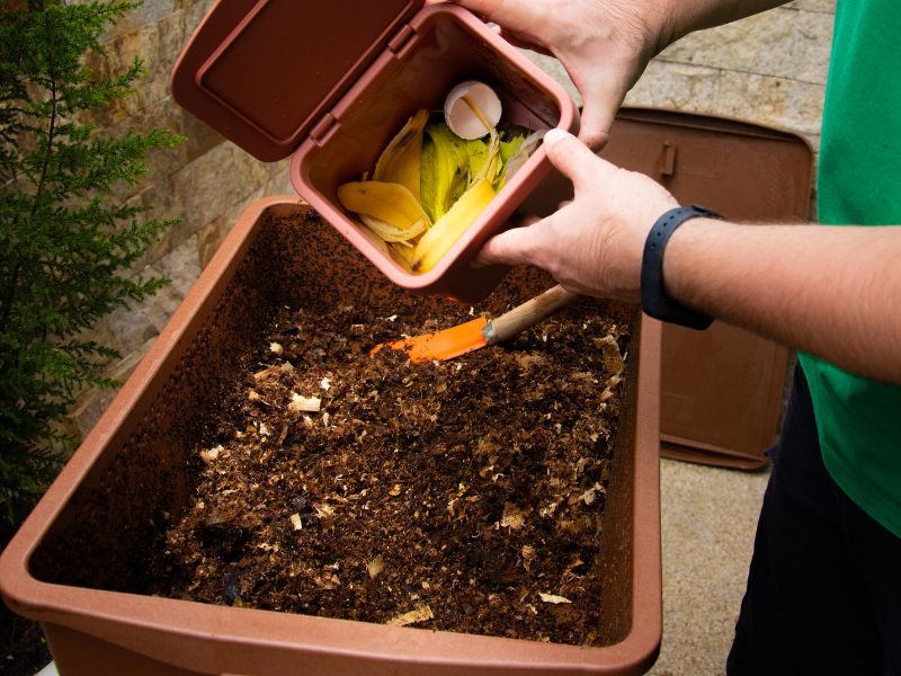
Prompt: The orange trowel at (482, 330) and the black wristwatch at (656, 269): distance?
[A] 11 inches [B] 5 inches
Response: [A] 11 inches

Prompt: Tell which is farther away: the black wristwatch at (656, 269) or the orange trowel at (482, 330).
[A] the orange trowel [B] the black wristwatch
Response: [A] the orange trowel

